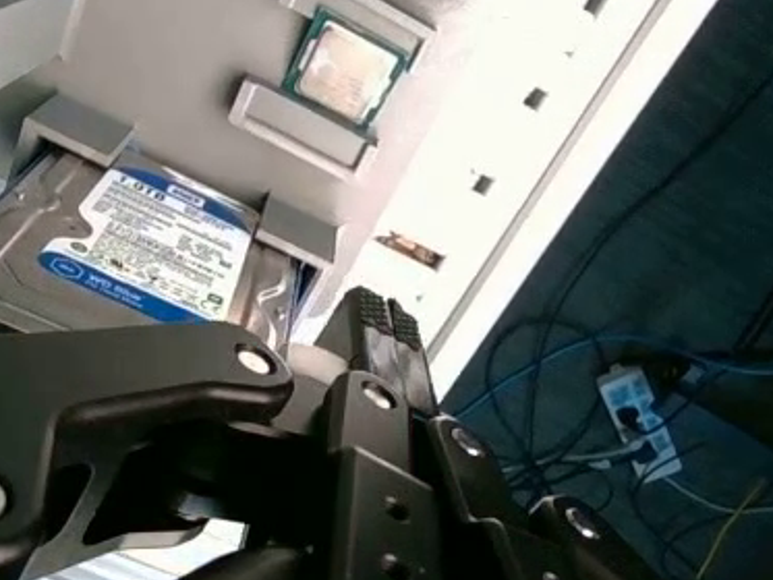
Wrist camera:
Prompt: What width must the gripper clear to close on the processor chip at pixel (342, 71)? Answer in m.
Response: The processor chip at pixel (342, 71): about 0.036 m.

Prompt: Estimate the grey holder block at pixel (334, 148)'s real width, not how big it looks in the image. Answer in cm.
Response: Something like 1.9 cm.

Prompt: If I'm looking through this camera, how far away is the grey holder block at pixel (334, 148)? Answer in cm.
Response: Looks like 32.8 cm.

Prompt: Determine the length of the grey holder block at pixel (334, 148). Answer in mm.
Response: It comes to about 57 mm.

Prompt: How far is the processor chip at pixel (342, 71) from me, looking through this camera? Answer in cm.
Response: Roughly 31.1 cm.

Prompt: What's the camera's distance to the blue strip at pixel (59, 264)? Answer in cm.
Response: That's 24.7 cm.

